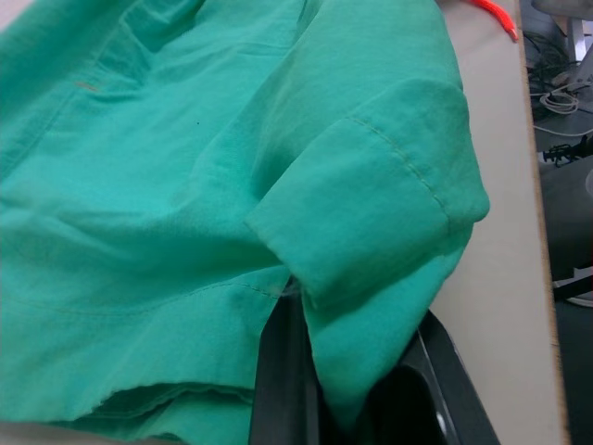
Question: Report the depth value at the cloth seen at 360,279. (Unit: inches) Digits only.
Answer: 2.3

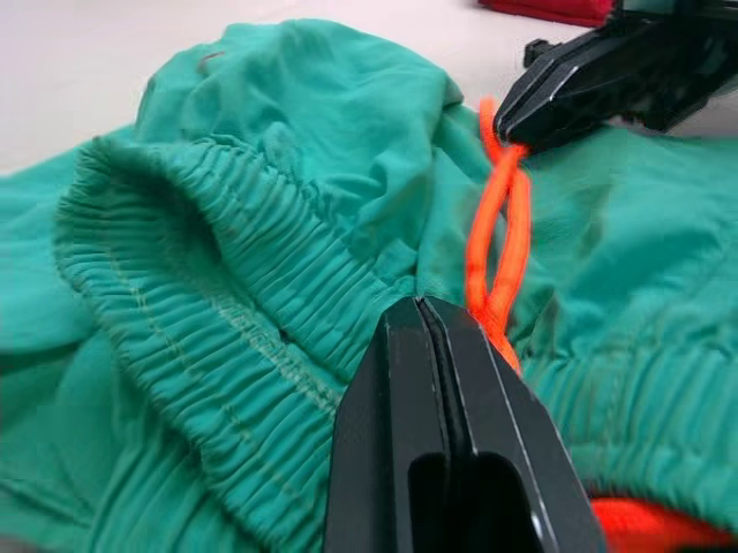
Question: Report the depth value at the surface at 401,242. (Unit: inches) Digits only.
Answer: 4.5

